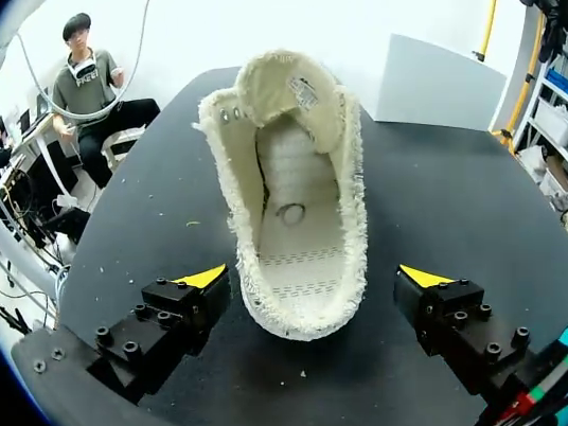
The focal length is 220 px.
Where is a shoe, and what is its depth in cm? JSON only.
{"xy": [282, 130], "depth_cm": 16.8}
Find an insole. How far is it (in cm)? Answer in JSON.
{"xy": [300, 240], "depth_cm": 15.9}
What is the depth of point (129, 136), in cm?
133.3
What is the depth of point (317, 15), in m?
1.028
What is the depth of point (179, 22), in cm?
90.8
